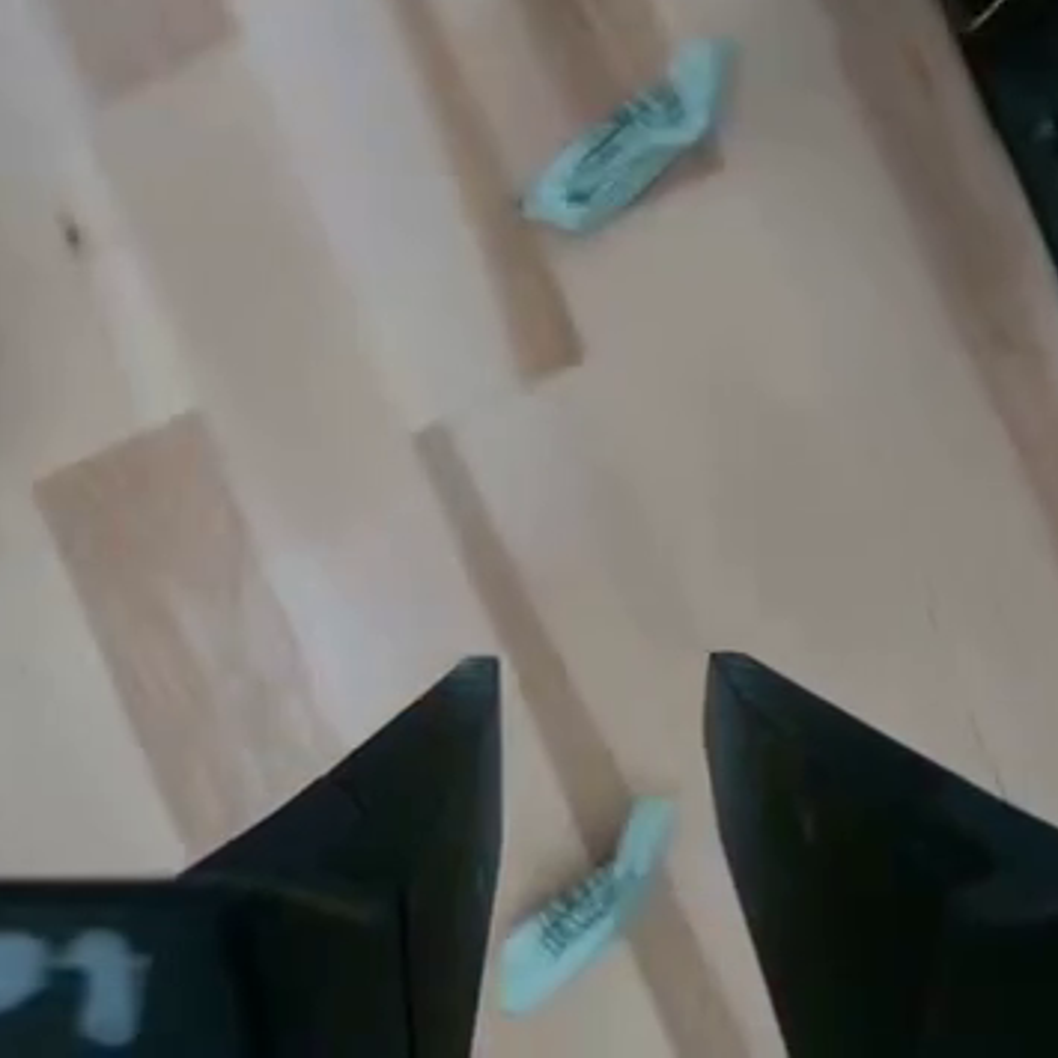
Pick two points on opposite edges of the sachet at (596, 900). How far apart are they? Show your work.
True span ≈ 5.8 cm
Edge pixels: (501, 999), (671, 824)
Apparent span = √((671 − 501)² + (999 − 824)²) = 244 px
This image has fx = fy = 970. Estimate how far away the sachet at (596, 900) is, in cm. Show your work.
Depth = focal length × true span / apparent span = 970 × 5.8 / 244 = 23.1 cm
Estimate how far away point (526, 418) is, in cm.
21.7
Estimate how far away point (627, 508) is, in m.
0.216
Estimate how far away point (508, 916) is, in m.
0.223
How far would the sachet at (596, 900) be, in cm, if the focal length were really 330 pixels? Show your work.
Depth = focal length × true span / apparent span = 330 × 5.8 / 244 = 7.8 cm
